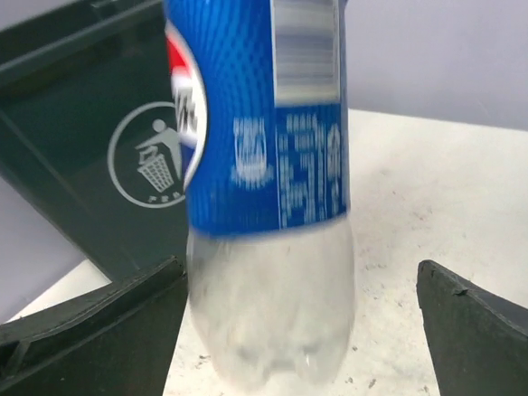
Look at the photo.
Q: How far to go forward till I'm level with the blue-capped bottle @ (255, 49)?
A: 20mm.
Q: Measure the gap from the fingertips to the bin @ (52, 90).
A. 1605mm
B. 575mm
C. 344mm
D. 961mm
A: C.
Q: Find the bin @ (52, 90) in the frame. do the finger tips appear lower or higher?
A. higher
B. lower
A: B.
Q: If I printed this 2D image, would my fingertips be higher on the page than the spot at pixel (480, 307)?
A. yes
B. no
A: A.
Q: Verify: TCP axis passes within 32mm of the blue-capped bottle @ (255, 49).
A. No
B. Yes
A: A.
